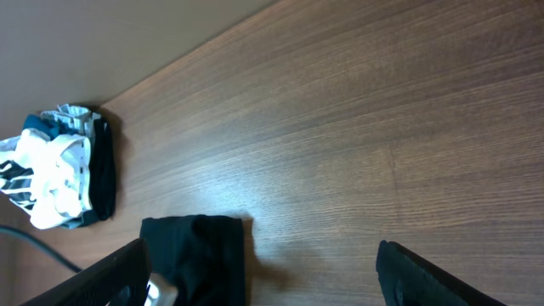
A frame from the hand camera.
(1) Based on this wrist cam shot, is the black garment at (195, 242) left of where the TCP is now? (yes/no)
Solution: yes
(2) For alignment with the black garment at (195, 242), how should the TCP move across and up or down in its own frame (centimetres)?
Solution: left: 11.2 cm / down: 22.5 cm
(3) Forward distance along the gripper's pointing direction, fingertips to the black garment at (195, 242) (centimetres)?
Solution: approximately 24.7 cm
